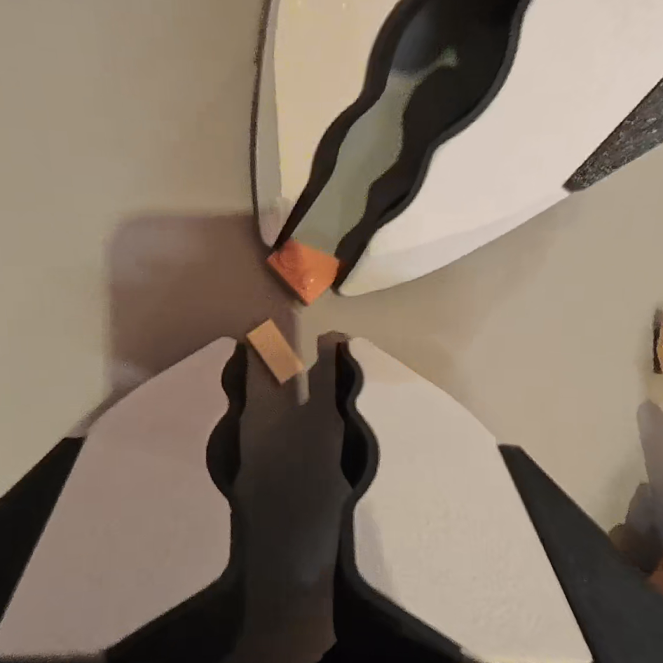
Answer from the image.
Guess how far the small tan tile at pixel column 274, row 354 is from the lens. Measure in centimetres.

Roughly 14.7 centimetres

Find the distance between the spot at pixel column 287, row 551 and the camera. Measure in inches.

Roughly 5.5 inches

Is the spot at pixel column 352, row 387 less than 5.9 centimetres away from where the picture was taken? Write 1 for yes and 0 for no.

0

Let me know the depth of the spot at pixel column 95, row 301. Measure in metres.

Roughly 0.143 metres

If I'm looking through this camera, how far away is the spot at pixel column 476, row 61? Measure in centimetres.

Roughly 17.7 centimetres

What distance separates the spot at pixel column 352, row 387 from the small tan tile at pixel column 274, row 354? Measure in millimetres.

Roughly 37 millimetres

